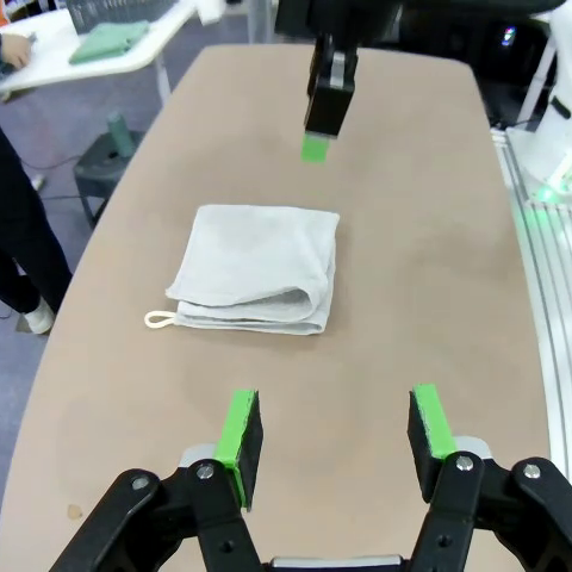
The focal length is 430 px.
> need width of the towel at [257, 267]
19.1 cm.
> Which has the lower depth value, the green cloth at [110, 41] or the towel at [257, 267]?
The towel.
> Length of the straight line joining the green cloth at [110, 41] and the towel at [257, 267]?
82.2 cm.
